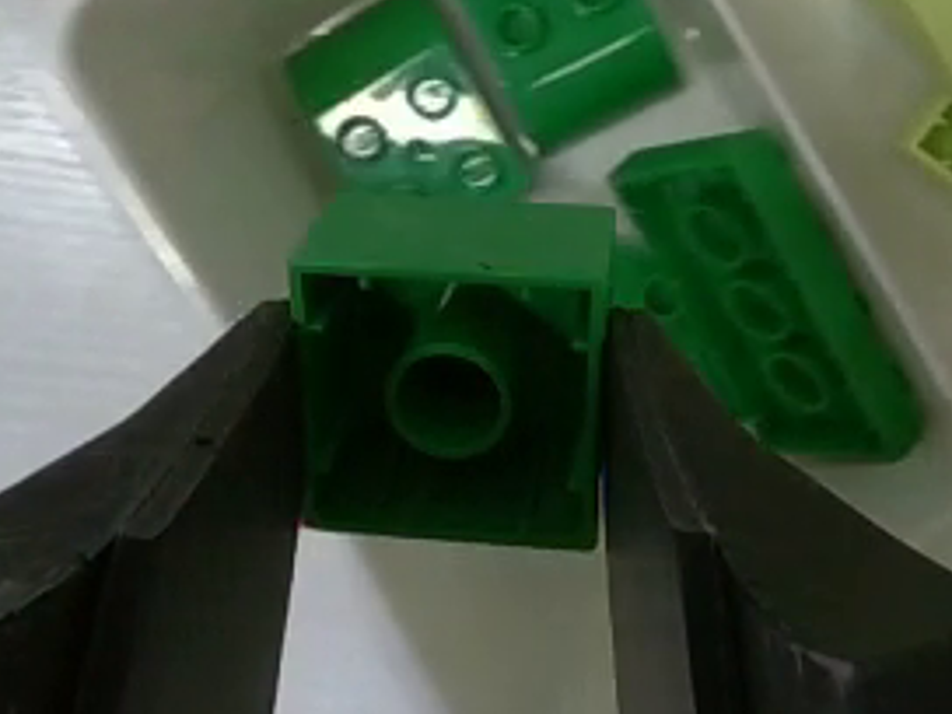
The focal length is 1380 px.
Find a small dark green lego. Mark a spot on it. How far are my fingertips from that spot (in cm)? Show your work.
Where the fingertips would meet: pixel (452, 341), depth ≈ 14.9 cm
Small dark green lego: pixel (449, 316), depth ≈ 13.8 cm
Forward = object depth - fingertip depth = 13.8 - 14.9 = -1.1 cm
Right of the fingertips ≈ 0.0 cm
Down from the fingertips ≈ -0.4 cm
Straight-line distance = √(forward² + right² + down²) = √((-1.1)² + 0.0² + (-0.4)²) = 1.2 cm
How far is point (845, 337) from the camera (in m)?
0.229
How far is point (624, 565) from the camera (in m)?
0.113
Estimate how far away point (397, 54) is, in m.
0.260
